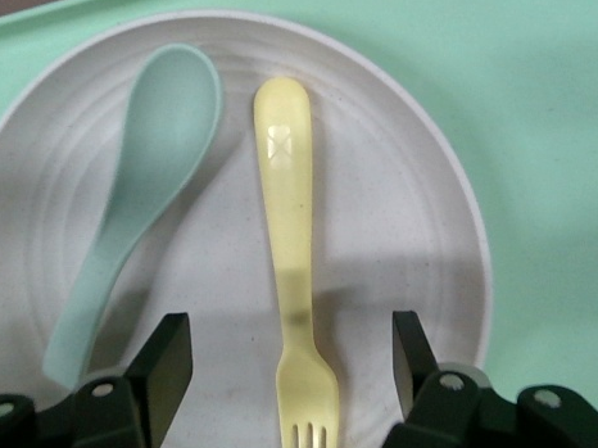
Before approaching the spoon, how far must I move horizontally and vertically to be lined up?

Go 0.044 m left and 0.077 m up.

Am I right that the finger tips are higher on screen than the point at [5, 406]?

Yes.

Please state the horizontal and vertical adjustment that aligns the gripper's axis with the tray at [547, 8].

Adjust 0.095 m right and 0.110 m up.

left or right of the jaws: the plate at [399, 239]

Right, no doubt.

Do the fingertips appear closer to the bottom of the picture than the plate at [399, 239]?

Yes.

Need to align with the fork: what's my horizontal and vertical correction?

0.004 m right and 0.029 m down, then it's aligned.

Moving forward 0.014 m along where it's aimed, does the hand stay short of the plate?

Yes.

